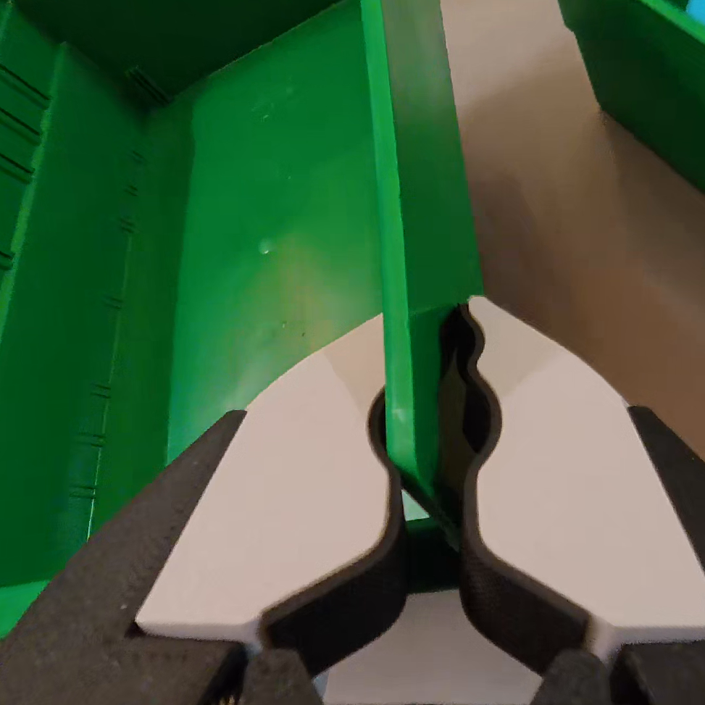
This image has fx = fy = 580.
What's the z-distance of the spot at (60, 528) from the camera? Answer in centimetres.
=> 24.5 centimetres
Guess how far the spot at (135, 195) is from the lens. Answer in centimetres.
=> 32.1 centimetres
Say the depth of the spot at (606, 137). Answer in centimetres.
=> 28.3 centimetres
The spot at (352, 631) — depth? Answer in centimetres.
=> 7.3 centimetres
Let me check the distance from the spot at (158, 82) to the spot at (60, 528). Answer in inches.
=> 9.2 inches
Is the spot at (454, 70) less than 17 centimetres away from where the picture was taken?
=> nope
